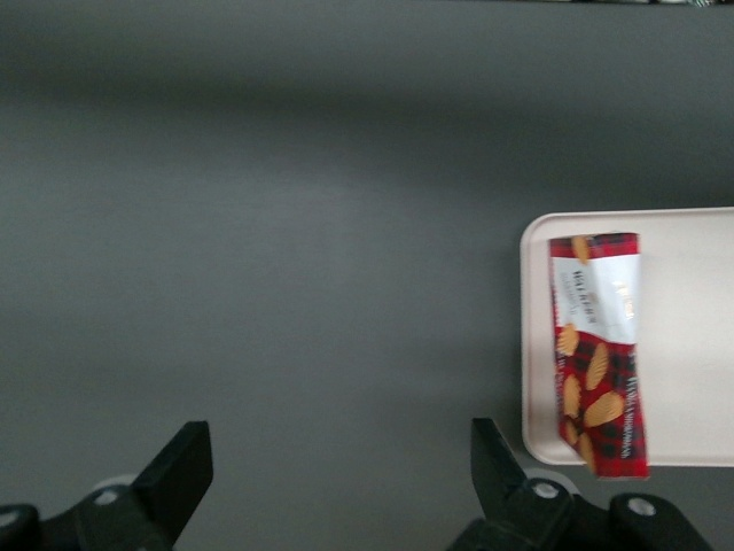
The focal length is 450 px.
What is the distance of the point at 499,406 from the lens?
48.0 cm

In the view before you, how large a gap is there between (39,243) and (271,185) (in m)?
0.287

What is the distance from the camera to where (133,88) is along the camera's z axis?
1.642 feet

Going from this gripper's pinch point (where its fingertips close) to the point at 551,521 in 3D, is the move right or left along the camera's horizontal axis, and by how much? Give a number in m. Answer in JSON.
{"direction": "right", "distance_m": 0.050}

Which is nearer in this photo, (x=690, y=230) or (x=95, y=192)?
(x=690, y=230)

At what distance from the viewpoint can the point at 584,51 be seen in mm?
456

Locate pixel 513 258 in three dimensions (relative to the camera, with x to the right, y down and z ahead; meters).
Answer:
(0.152, -0.024, 0.472)

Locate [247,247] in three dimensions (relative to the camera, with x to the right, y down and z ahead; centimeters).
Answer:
(-13.7, -3.8, 49.7)

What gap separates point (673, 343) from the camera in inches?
18.10

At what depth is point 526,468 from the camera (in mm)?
479

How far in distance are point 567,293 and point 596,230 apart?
95 millimetres

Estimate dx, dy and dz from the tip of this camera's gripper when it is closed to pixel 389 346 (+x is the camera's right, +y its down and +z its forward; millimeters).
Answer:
(33, 18, 324)

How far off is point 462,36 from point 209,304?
40.1cm

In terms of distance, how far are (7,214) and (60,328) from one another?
14.8cm

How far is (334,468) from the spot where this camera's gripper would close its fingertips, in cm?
37.1

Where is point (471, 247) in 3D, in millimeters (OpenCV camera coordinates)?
(109, -36, 475)

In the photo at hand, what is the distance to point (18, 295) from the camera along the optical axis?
0.523 metres

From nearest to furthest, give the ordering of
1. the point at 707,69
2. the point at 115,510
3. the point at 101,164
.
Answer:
the point at 115,510 < the point at 707,69 < the point at 101,164

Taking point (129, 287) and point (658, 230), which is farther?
point (129, 287)

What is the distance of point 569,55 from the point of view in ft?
1.499

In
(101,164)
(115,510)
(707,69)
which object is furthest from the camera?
(101,164)

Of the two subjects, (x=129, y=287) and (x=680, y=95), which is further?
(x=129, y=287)

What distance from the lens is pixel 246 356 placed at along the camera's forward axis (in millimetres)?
502

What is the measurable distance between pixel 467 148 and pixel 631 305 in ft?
0.736

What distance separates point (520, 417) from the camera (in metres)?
0.478

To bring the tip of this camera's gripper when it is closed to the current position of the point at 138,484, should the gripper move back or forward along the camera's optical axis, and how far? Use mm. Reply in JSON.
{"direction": "back", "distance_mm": 51}

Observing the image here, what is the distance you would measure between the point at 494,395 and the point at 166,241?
40.4 cm
